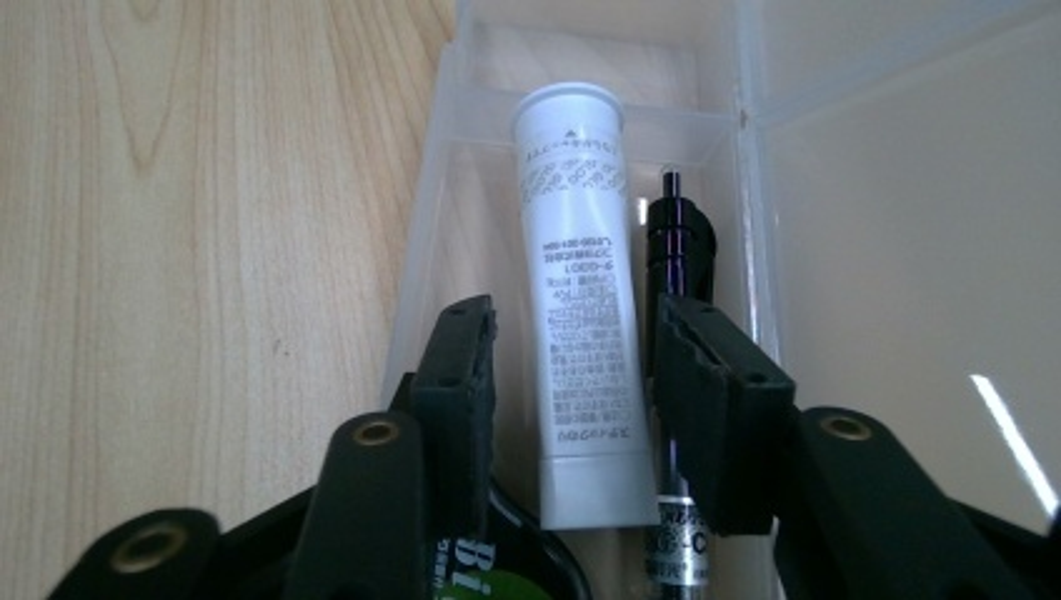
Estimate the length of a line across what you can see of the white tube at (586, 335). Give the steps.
Actual span: about 9.1 cm
Edge pixels: (568, 83), (600, 527)
Apparent span = sqrt((600 - 568)^2 + (527 - 83)^2) = 445 px
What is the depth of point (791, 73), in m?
0.158
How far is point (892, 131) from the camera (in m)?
0.154
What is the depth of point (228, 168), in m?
0.134
